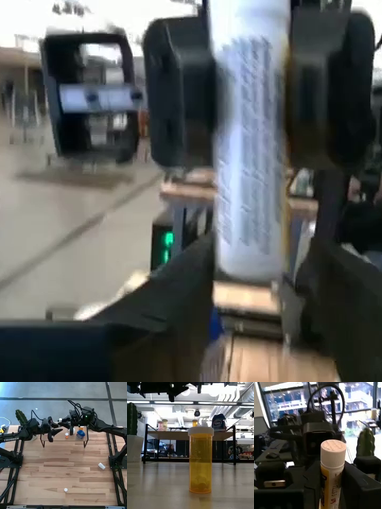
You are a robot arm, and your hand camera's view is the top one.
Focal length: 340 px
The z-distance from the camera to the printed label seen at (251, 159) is 85 mm.
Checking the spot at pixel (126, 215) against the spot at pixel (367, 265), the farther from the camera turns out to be the spot at pixel (126, 215).
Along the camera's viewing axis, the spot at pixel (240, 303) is 732 mm out.
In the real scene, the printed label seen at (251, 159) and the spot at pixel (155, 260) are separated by 2218 mm, point to point.
